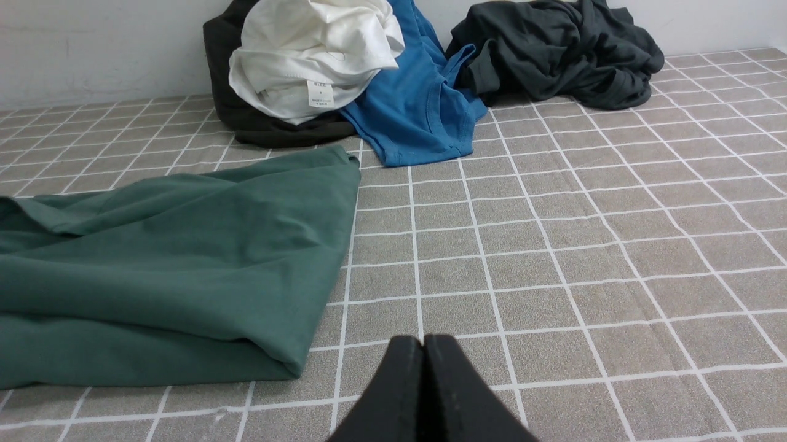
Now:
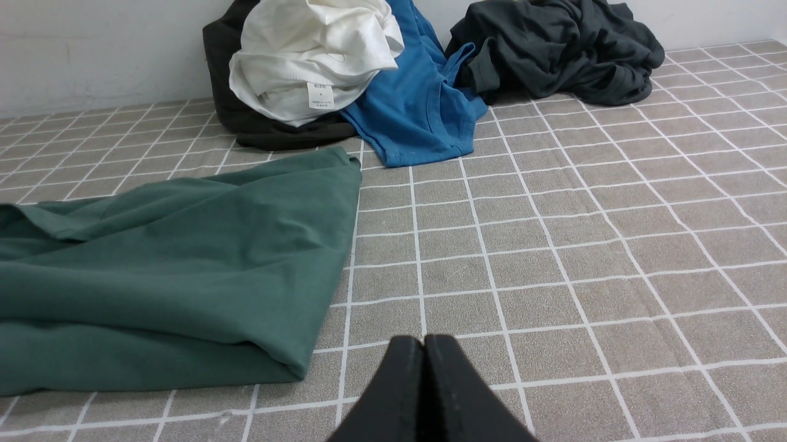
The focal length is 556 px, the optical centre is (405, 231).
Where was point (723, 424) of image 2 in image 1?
[718, 428]
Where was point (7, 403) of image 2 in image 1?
[1, 396]
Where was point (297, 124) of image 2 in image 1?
[297, 122]
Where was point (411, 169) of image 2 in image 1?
[409, 169]
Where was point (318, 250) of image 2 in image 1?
[316, 249]
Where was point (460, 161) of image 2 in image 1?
[459, 161]
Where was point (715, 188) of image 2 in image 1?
[713, 194]
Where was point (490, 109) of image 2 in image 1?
[490, 111]
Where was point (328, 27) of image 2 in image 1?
[329, 25]
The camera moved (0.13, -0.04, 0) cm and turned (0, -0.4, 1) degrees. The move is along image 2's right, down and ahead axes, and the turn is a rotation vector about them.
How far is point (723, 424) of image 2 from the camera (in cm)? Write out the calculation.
Same point in image 1: (718, 428)
Lens distortion: small
Corrected for the turn = (718, 428) rotated by (0, 0.4, -1) degrees = (727, 423)
Shift in x = 727 − 723 = 4 px, too small to triangulate
Estimated depth ≈ 27.7 cm
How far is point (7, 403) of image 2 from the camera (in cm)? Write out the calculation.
Same point in image 1: (1, 396)
Lens distortion: small
Corrected for the turn = (1, 396) rotated by (0, 0.4, -1) degrees = (10, 402)
Shift in x = 10 − 7 = 3 px, too small to triangulate
Estimated depth ≈ 32.6 cm
